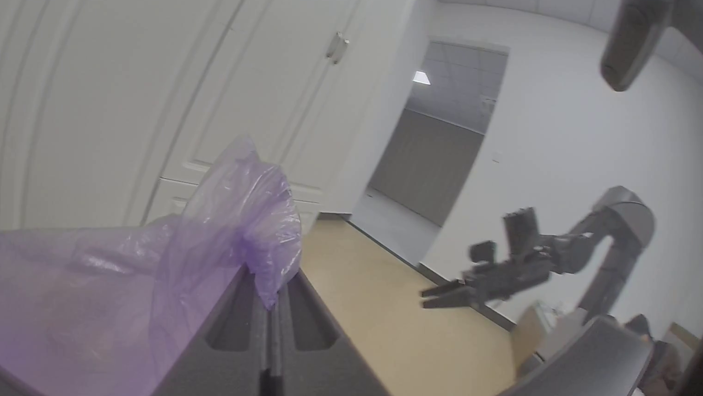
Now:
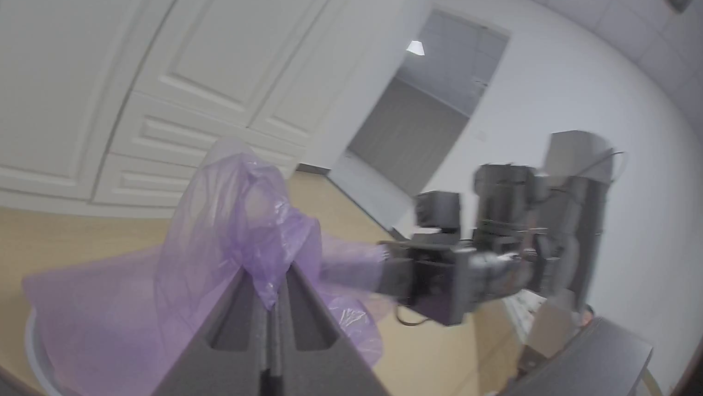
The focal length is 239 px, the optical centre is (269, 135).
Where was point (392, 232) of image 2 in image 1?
[420, 268]
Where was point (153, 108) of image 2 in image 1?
[180, 190]
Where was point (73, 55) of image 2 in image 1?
[109, 153]
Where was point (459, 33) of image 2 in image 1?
[460, 56]
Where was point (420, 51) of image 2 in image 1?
[425, 80]
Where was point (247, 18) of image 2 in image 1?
[255, 103]
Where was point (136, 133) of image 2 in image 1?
[167, 211]
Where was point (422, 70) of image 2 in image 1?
[431, 97]
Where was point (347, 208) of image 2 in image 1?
[372, 250]
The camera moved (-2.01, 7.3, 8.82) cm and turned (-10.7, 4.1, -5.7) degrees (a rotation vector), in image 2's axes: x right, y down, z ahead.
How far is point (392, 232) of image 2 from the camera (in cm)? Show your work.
Match in image 1: (420, 268)
Lens distortion: too large to triangulate
Depth by eye: about 212.3 cm
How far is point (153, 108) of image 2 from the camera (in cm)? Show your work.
Match in image 1: (180, 190)
Lens distortion: too large to triangulate
Depth by eye: about 56.4 cm
